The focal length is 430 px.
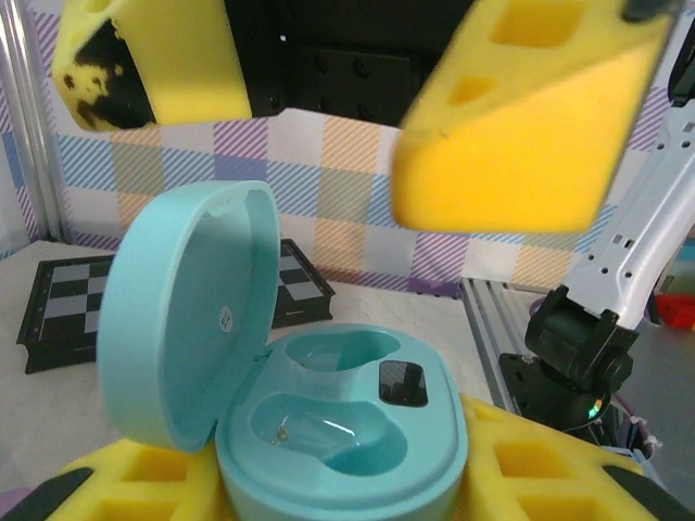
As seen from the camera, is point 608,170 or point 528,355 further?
point 528,355

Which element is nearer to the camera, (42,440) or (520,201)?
(520,201)

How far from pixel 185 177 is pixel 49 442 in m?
0.457

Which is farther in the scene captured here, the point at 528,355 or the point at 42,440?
the point at 528,355

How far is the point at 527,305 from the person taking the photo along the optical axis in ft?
2.248

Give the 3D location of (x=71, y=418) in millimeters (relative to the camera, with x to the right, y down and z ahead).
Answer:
(-257, 149, 401)

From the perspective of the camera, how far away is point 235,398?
74mm

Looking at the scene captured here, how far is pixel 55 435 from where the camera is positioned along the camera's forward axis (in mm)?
383

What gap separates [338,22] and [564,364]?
372mm

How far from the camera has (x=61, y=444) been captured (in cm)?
37.6

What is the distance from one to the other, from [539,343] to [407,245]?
35.0cm

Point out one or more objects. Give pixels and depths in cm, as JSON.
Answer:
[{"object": "open teal charging case", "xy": [348, 434], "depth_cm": 7.0}]

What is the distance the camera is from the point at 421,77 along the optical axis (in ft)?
0.443

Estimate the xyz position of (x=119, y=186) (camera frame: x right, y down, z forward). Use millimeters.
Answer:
(-383, -131, 733)

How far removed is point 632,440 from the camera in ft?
1.487

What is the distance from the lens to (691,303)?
27.18 inches

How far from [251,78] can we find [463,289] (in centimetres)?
63.9

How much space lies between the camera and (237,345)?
89 mm
